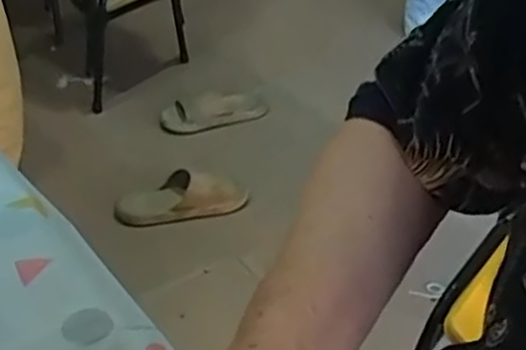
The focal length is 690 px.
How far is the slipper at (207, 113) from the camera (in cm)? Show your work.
Opposite edges: (159, 123), (262, 99)
Actual size across the view ≈ 26.3 cm
Apparent size = √((262 - 159)² + (123 - 99)²) = 106 px
Depth = focal length · actual size / apparent size = 690 · 26.3 / 106 = 171.2 cm
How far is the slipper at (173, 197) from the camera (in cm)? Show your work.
Opposite edges: (114, 212), (246, 192)
Actual size across the view ≈ 28.4 cm
Apparent size = √((246 - 114)² + (212 - 192)²) = 134 px
Depth = focal length · actual size / apparent size = 690 · 28.4 / 134 = 146.2 cm
